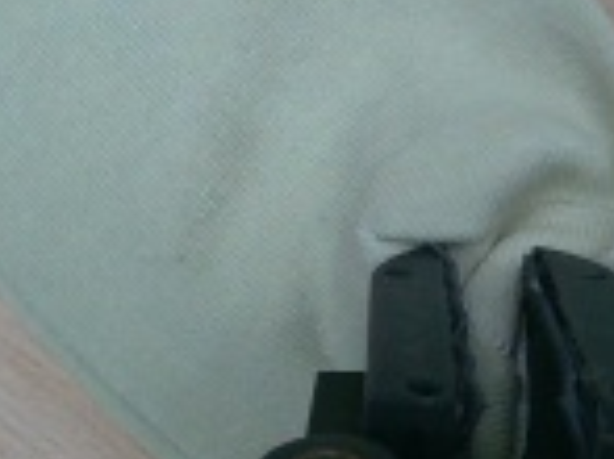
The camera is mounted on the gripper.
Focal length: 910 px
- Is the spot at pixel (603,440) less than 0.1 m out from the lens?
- Yes
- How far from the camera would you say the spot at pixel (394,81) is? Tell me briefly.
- It's 0.102 m away.
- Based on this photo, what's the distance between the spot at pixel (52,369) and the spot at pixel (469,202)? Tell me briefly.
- My estimate is 0.059 m.
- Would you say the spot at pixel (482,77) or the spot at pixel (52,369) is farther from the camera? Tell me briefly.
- That would be the spot at pixel (52,369).
